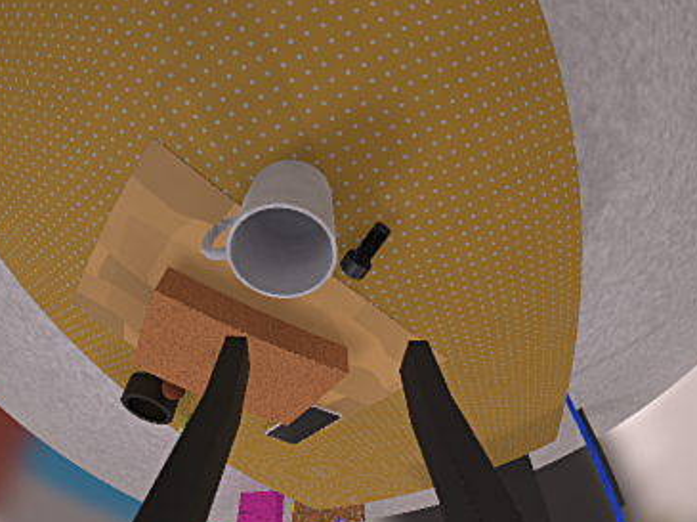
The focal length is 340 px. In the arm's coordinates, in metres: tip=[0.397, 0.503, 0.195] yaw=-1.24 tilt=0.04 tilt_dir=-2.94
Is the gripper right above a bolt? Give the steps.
Bolt: at (359, 259)
Going straight down, the gripper lands at: (323, 221)
Error right in the picture ≈ 0.045 m
Error up in the picture ≈ -0.085 m
Picture right, in the arm's axes = (cos(yaw), sin(yaw)) = (cos(-1.24), sin(-1.24)) = (0.325, -0.946)
Picture up, in the arm's axes = (-sin(yaw), cos(yaw)) = (0.946, 0.325)
Move = error right · picture right + error up · picture up = 0.045 · (0.325, -0.946) + (-0.085) · (0.946, 0.325) = (-0.066, -0.070) m
Goal = tip + move = (0.397, 0.503) + (-0.066, -0.070) = (0.331, 0.433) m
Length of the move = √((-0.066)² + (-0.070)²) = 0.096 m
Lined up (within 0.02 m)? 0.096 ≥ 0.02, so no
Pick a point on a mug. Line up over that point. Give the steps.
Mug: at (281, 236)
Going straight down, the gripper lands at: (323, 221)
Error right in the picture ≈ -0.038 m
Error up in the picture ≈ -0.067 m
Picture right, in the arm's axes = (cos(yaw), sin(yaw)) = (cos(-1.24), sin(-1.24)) = (0.325, -0.946)
Picture up, in the arm's axes = (-sin(yaw), cos(yaw)) = (0.946, 0.325)
Move = error right · picture right + error up · picture up = -0.038 · (0.325, -0.946) + (-0.067) · (0.946, 0.325) = (-0.076, 0.014) m
Goal = tip + move = (0.397, 0.503) + (-0.076, 0.014) = (0.321, 0.517) m
Length of the move = √((-0.076)² + 0.014²) = 0.077 m
Lined up already (within 0.02 m)? 0.077 ≥ 0.02, so no
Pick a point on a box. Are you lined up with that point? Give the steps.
Box: at (197, 337)
Going straight down, the gripper lands at: (323, 221)
Error right in the picture ≈ -0.138 m
Error up in the picture ≈ -0.192 m
Picture right, in the arm's axes = (cos(yaw), sin(yaw)) = (cos(-1.24), sin(-1.24)) = (0.325, -0.946)
Picture up, in the arm's axes = (-sin(yaw), cos(yaw)) = (0.946, 0.325)
Move = error right · picture right + error up · picture up = -0.138 · (0.325, -0.946) + (-0.192) · (0.946, 0.325) = (-0.226, 0.068) m
Goal = tip + move = (0.397, 0.503) + (-0.226, 0.068) = (0.171, 0.571) m
Length of the move = √((-0.226)² + 0.068²) = 0.236 m
Lined up (within 0.02 m)? 0.236 ≥ 0.02, so no
